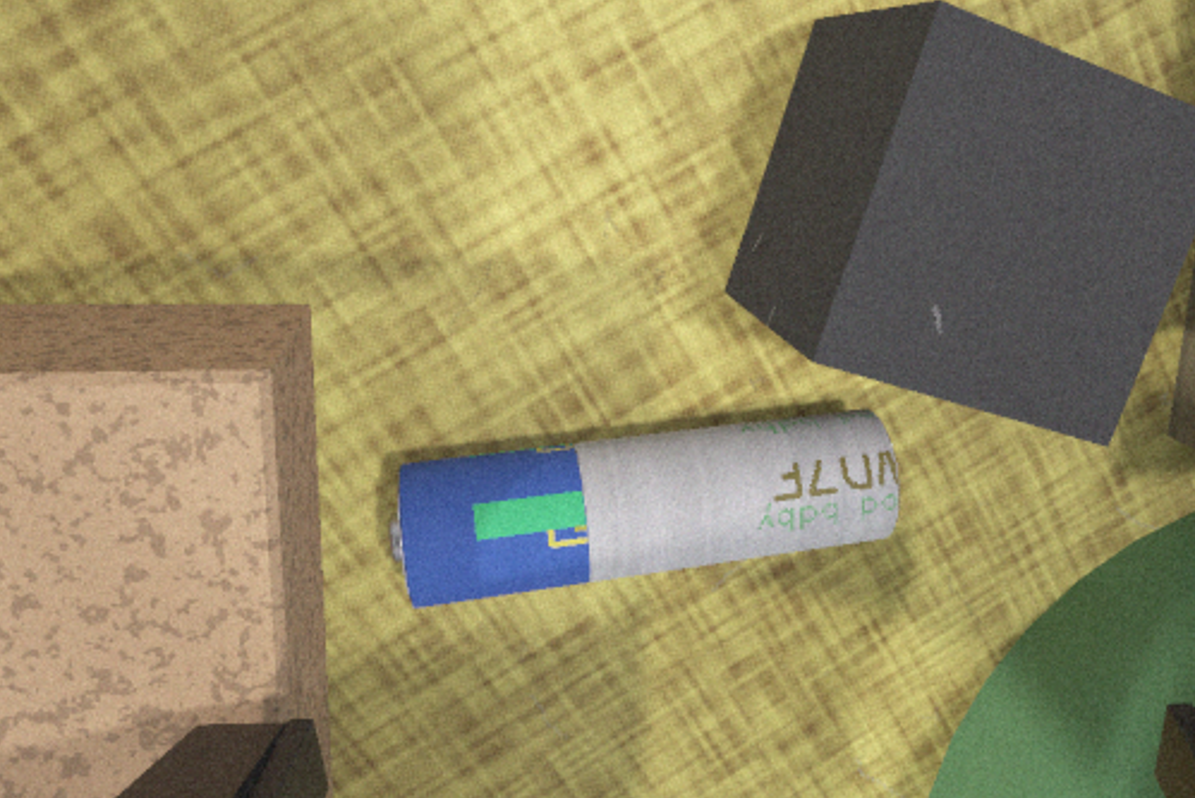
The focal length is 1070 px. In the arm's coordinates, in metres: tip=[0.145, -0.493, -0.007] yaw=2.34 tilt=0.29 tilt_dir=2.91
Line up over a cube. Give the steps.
Cube: pixel (975, 216)
Where the gripper would land: (654, 545)
Error right in the picture ≈ 0.023 m
Error up in the picture ≈ 0.039 m
Picture right, in the arm's axes = (cos(yaw), sin(yaw)) = (cos(2.34), sin(2.34)) = (-0.696, 0.718)
Picture up, in the arm's axes = (-sin(yaw), cos(yaw)) = (-0.718, -0.696)
Move = error right × picture right + error up × picture up = 0.023 × (-0.696, 0.718) + 0.039 × (-0.718, -0.696) = (-0.044, -0.011) m
New position = tip + move = (0.145, -0.493) + (-0.044, -0.011) = (0.101, -0.504) m
Length of the move = √((-0.044)² + (-0.011)²) = 0.045 m
Lined up already (within 0.02 m)? 0.045 ≥ 0.02, so no
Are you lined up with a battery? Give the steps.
Battery: pixel (640, 504)
Where the gripper would land: (654, 545)
Error right in the picture ≈ -0.004 m
Error up in the picture ≈ 0.011 m
Picture right, in the arm's axes = (cos(yaw), sin(yaw)) = (cos(2.34), sin(2.34)) = (-0.696, 0.718)
Picture up, in the arm's axes = (-sin(yaw), cos(yaw)) = (-0.718, -0.696)
Move = error right × picture right + error up × picture up = -0.004 × (-0.696, 0.718) + 0.011 × (-0.718, -0.696) = (-0.005, -0.011) m
New position = tip + move = (0.145, -0.493) + (-0.005, -0.011) = (0.140, -0.504) m
Length of the move = √((-0.005)² + (-0.011)²) = 0.012 m
Lined up (within 0.02 m)? 0.012 < 0.02, so yes
